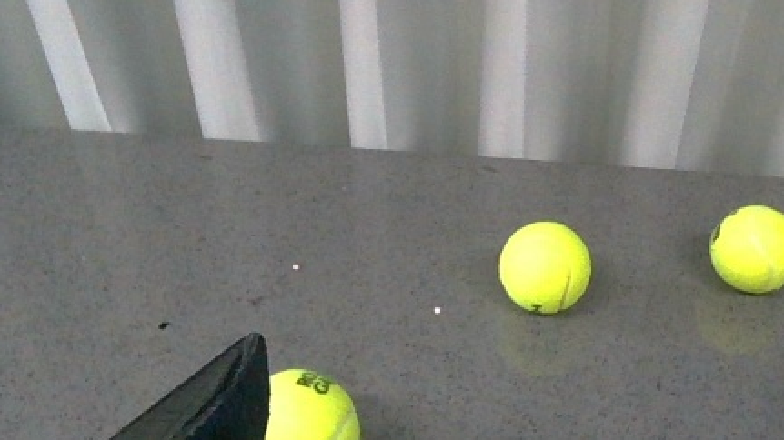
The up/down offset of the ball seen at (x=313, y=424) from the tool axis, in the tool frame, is 20.8 centimeters down.
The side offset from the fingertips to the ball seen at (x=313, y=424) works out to 9.9 centimeters to the left.
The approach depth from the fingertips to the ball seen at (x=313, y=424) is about 18.8 centimeters.
